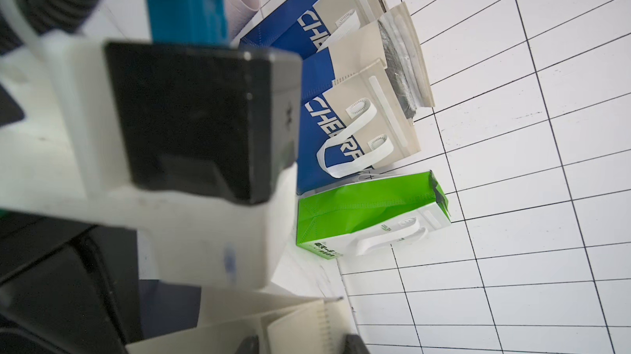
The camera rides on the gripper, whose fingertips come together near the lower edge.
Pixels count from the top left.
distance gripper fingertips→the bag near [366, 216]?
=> 15.1 inches
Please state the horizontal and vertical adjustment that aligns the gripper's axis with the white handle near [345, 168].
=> Right 2.8 inches and down 2.8 inches
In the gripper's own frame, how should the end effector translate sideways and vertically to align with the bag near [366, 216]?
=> Right 4.3 inches and down 5.5 inches
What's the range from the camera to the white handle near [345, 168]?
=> 18.3 inches
